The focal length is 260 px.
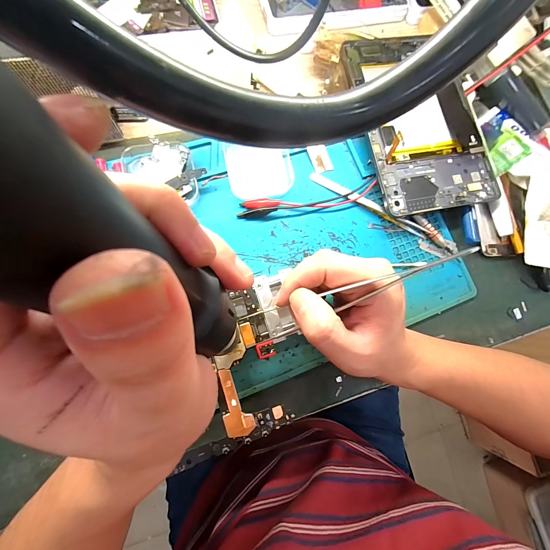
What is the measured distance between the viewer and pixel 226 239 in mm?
251

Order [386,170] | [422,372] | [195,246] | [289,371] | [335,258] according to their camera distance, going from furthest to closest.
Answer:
[386,170] → [289,371] → [422,372] → [335,258] → [195,246]

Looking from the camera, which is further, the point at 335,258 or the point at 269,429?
the point at 269,429

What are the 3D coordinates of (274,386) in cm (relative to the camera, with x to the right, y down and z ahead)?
(0.0, 10.3, 24.1)

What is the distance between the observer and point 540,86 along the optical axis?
1.031 ft

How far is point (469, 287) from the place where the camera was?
272 mm

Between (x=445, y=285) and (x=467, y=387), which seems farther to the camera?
(x=445, y=285)

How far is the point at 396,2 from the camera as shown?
0.324 meters

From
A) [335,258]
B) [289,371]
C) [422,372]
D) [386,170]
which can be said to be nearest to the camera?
[335,258]

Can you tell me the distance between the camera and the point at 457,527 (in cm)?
20.6

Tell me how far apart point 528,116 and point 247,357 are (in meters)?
0.413

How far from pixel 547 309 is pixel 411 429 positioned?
0.964 m

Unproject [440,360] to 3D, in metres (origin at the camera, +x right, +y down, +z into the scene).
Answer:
(0.131, 0.068, 0.204)

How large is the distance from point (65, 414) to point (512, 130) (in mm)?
434

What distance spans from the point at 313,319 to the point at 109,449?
4.22 inches

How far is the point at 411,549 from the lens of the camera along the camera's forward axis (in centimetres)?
19.9

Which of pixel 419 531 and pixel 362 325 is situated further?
pixel 419 531

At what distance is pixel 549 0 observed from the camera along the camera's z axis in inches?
12.92

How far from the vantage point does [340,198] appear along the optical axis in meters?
0.270

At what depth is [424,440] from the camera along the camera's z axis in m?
1.001

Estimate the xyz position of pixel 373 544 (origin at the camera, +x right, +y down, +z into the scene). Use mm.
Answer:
(78, 215, 207)

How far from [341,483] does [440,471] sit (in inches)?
40.90

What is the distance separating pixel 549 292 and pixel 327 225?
26.0 centimetres
